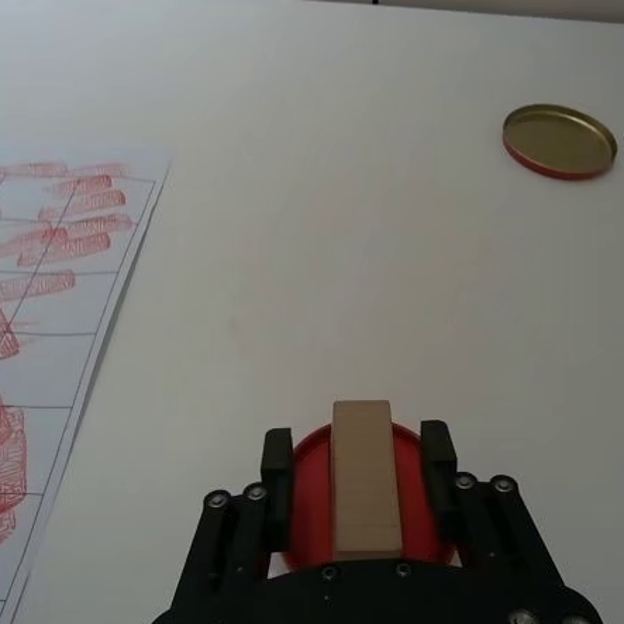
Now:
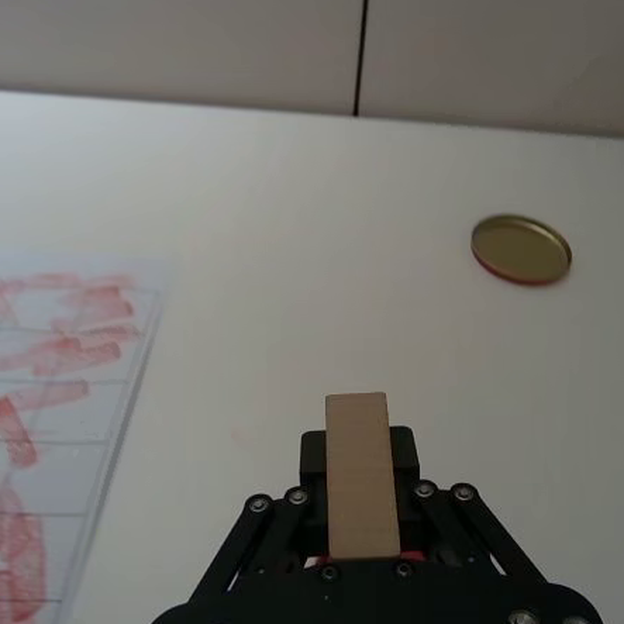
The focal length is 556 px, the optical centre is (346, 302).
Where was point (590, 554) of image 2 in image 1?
out of view
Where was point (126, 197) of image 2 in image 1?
[120, 85]
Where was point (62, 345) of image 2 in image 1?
[48, 235]
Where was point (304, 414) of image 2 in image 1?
[313, 310]
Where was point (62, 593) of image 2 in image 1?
[45, 488]
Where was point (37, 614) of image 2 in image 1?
[17, 507]
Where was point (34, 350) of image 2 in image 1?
[18, 239]
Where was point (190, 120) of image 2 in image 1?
[192, 7]
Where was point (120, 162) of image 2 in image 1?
[114, 49]
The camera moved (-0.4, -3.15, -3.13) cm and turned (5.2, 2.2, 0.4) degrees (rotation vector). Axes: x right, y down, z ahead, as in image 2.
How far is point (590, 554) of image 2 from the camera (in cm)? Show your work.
Match in image 1: out of view, so can't triangulate
Depth ≈ 25.4 cm
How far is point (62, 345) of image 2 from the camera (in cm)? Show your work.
Match in image 1: (48, 235)
Lens distortion: small
With the camera's turn undone = (48, 235) rotated by (-5.2, -2.2, -0.4) degrees = (22, 287)
Parallax in y = 287 - 345 = -58 px
Pixels from centre = 287 - 302 = -15 px
Depth = (focal length * move down - pixels from centre * move ahead) / parallax = (556 * (-3.15) - (-15) * (-3.13)) / (-58) = (-1751.4 - 46.95) / (-58) = -1798.35 / (-58) = 31.0 cm
